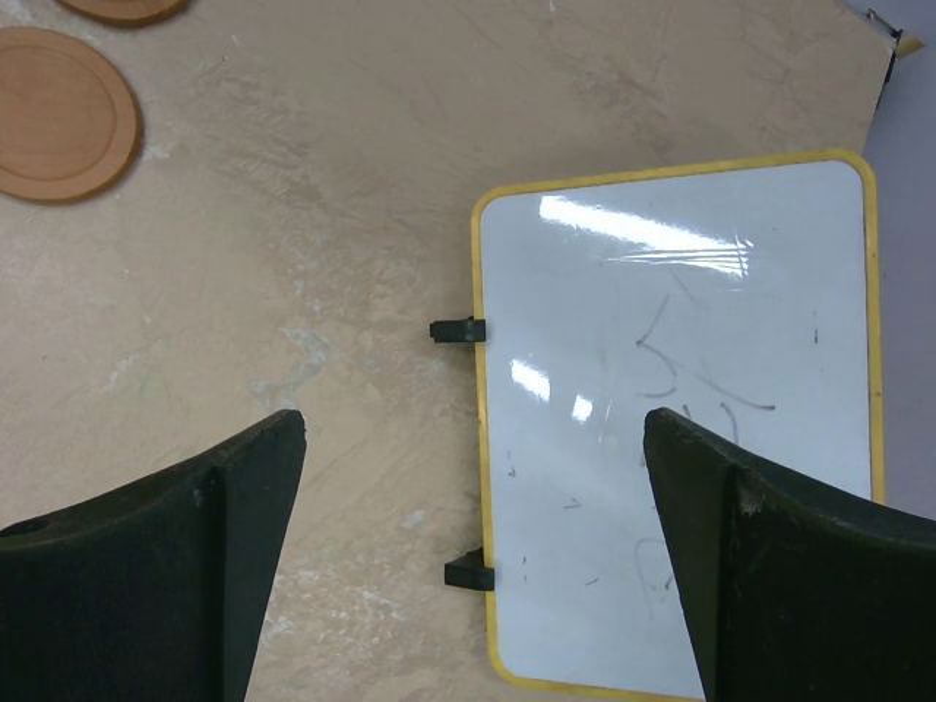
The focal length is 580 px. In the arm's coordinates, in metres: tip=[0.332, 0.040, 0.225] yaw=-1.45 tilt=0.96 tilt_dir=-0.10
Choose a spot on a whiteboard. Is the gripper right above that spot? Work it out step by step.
Whiteboard: pixel (704, 291)
Where the gripper would land: (374, 397)
Offset right in the image ≈ 0.164 m
Offset up in the image ≈ 0.057 m
Image right, in the arm's axes = (cos(yaw), sin(yaw)) = (cos(-1.45), sin(-1.45)) = (0.121, -0.993)
Image up, in the arm's axes = (-sin(yaw), cos(yaw)) = (0.993, 0.121)
Move = offset right × image right + offset up × image up = 0.164 × (0.121, -0.993) + 0.057 × (0.993, 0.121) = (0.076, -0.156) m
New position = tip + move = (0.332, 0.040) + (0.076, -0.156) = (0.408, -0.116) m
Distance to move = √(0.076² + (-0.156)²) = 0.174 m
Lined up (within 0.02 m)? 0.174 ≥ 0.02, so no
